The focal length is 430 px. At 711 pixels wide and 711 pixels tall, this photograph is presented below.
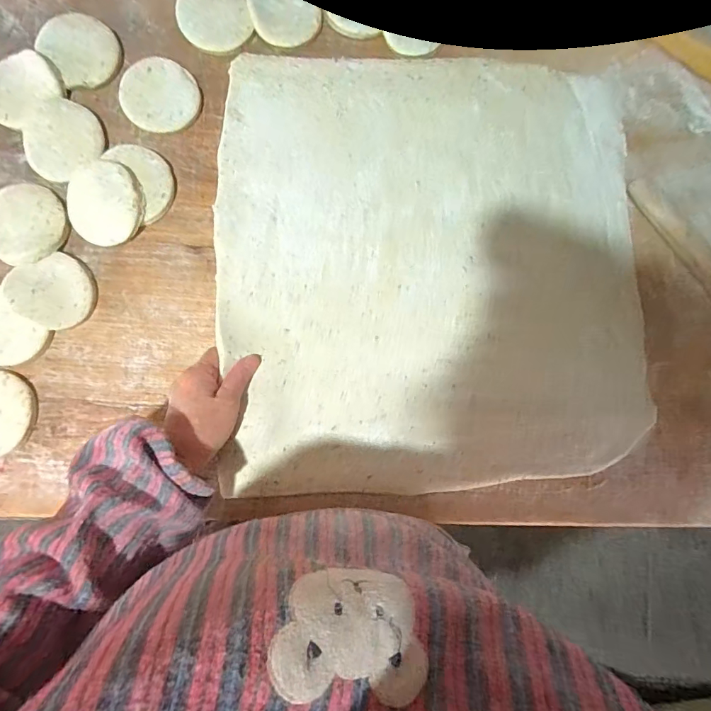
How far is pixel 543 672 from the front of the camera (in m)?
0.196

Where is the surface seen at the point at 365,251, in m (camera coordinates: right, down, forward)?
(0.010, -0.105, 0.435)

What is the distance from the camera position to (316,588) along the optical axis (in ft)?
0.666

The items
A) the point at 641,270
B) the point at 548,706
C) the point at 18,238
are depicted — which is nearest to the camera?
the point at 548,706

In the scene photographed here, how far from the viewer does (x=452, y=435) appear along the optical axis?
1.400 ft

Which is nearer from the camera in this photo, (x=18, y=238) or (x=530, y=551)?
(x=18, y=238)

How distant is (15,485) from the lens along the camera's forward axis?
41.8 centimetres

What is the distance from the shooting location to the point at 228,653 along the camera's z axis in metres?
0.167

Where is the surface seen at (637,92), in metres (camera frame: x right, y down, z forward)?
(0.312, -0.291, 0.478)

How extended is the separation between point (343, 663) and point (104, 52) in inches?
21.95

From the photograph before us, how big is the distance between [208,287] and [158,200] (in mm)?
97

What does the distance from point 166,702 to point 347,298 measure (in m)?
0.340

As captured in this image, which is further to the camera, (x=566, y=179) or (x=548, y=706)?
(x=566, y=179)

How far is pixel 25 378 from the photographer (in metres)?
0.424

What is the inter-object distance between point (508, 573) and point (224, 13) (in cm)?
149.4

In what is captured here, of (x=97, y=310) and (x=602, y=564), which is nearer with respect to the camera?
(x=97, y=310)

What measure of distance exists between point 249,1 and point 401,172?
23.0 centimetres

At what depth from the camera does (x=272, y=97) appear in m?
0.439

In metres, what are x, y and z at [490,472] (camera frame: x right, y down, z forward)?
(0.133, 0.116, 0.424)

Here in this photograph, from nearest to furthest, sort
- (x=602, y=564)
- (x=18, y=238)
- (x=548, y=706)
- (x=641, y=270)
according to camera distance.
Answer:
(x=548, y=706) → (x=18, y=238) → (x=641, y=270) → (x=602, y=564)

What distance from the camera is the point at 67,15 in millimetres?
432

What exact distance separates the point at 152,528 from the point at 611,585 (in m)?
1.404

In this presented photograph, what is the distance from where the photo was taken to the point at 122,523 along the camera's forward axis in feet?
0.993
